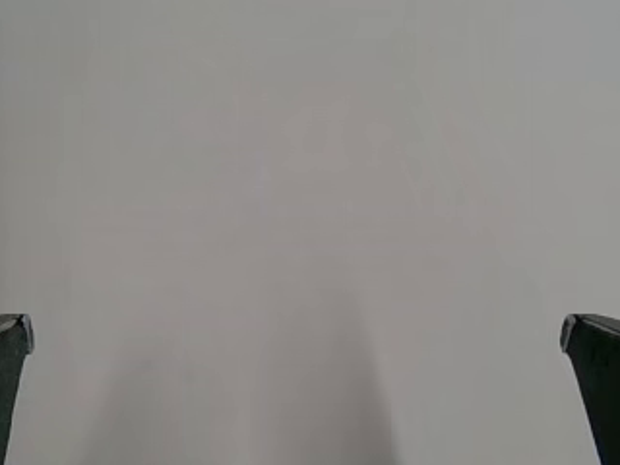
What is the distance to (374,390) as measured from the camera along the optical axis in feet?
0.48

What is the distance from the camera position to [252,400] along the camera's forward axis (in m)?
0.14

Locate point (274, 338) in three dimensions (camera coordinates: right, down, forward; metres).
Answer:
(-0.007, 0.020, 0.147)

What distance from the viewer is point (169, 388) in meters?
0.13

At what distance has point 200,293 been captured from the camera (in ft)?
0.49

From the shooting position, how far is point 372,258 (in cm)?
16.6

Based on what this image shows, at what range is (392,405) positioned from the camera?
14.4 centimetres

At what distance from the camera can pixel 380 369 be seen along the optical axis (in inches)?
5.86

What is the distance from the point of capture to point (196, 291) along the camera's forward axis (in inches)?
5.86

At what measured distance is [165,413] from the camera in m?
0.13

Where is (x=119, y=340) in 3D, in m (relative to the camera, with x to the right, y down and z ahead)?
(-0.035, 0.020, 0.137)

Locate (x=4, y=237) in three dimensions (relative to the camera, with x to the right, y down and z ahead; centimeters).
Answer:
(-5.9, 0.1, 14.3)
